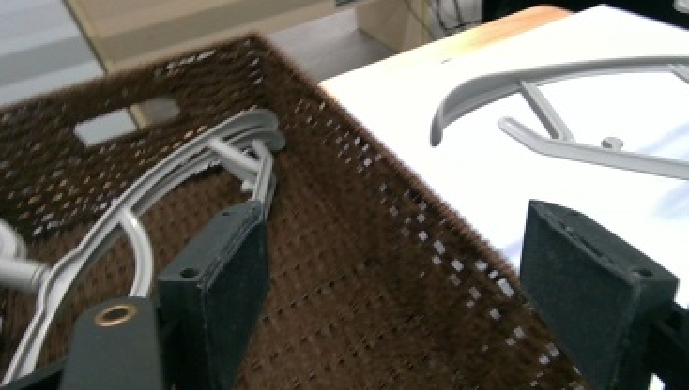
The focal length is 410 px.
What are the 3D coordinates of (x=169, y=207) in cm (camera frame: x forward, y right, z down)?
(37.1, -15.7, 1.1)

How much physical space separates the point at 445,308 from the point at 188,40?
1.358 m

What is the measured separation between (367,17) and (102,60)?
1210 millimetres

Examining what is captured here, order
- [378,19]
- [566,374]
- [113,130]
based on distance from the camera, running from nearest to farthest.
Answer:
[566,374] → [113,130] → [378,19]

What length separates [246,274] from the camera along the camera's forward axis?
8.8cm

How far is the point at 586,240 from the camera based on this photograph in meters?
0.079

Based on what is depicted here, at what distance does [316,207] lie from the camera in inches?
13.57

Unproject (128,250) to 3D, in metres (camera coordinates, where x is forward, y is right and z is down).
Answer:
(0.337, -0.178, 0.046)

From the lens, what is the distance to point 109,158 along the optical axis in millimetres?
352

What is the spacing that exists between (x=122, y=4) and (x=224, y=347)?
1.392 m

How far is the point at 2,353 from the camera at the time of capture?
27.7 centimetres

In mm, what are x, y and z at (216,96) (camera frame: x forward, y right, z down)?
(364, -113, -87)

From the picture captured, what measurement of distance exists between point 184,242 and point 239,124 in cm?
11.3

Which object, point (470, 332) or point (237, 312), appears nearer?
point (237, 312)

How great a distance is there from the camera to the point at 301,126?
0.330 meters

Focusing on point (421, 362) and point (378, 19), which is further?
point (378, 19)

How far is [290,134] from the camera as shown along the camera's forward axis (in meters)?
0.372

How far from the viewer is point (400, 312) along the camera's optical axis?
0.264 m

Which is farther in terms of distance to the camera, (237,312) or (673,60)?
(673,60)

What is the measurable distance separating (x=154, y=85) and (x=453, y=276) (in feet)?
0.930

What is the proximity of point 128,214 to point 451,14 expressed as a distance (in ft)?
5.824

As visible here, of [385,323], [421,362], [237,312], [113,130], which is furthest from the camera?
[113,130]

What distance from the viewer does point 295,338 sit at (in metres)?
0.261
